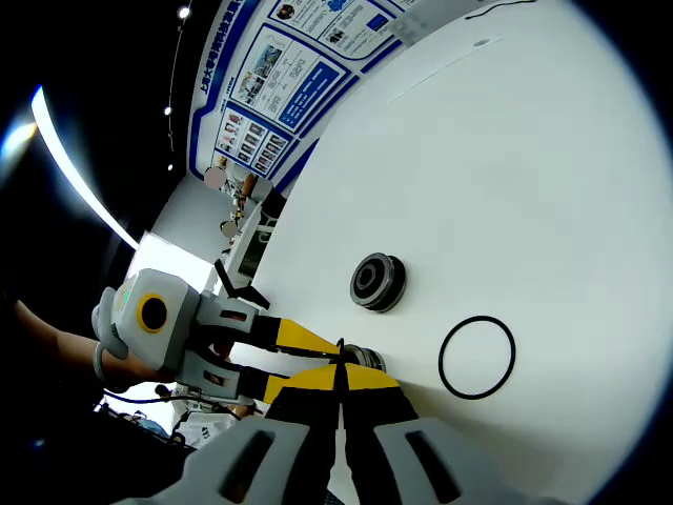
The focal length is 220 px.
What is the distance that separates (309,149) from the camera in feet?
8.497

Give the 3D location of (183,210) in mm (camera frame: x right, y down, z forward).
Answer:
(-2919, -926, 3329)

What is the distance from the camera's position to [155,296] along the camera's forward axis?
0.383 ft

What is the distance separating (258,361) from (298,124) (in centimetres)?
265.0

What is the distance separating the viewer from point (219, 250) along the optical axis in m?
3.624

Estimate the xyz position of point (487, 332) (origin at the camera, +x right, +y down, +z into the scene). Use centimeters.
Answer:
(7.4, 3.7, 9.1)

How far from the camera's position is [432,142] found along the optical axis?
19.9 cm

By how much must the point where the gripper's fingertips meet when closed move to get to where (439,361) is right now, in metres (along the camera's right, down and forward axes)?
(0.050, -0.006, -0.020)

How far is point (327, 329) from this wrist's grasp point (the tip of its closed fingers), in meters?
0.082

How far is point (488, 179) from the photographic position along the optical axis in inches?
4.95

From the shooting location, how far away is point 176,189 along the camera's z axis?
3260 mm

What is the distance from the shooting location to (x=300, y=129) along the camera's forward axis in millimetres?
2327

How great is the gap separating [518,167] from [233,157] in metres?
3.677

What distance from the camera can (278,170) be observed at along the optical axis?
10.001 feet

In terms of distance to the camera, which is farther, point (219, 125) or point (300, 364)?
point (219, 125)

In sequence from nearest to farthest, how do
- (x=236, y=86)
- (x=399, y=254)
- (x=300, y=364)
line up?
(x=399, y=254) → (x=300, y=364) → (x=236, y=86)

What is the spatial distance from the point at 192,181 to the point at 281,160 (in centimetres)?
212.3

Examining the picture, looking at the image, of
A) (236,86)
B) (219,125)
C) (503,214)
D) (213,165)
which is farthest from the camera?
(213,165)

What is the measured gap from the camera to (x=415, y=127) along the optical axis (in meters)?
0.241

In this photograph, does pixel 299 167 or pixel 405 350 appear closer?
pixel 405 350

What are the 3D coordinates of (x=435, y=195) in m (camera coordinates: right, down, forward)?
(0.078, -0.054, 0.166)

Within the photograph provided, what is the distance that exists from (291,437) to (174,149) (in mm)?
4443

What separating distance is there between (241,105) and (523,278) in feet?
9.961

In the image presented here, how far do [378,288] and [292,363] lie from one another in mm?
149

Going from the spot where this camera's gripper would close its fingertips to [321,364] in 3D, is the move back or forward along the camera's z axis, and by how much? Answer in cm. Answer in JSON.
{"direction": "forward", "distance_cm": 6.3}

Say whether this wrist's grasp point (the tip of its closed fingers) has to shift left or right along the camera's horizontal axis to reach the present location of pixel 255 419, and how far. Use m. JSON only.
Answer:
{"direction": "left", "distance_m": 0.031}

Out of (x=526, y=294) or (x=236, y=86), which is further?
(x=236, y=86)
